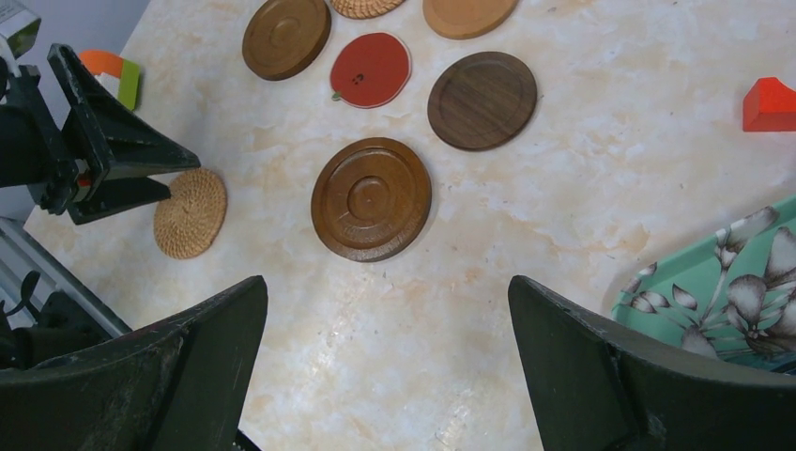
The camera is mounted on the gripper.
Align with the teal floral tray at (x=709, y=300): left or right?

right

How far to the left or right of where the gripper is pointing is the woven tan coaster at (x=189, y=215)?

left: 22 centimetres

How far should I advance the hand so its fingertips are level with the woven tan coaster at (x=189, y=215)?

~21 centimetres

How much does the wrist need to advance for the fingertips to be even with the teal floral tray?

~4 centimetres

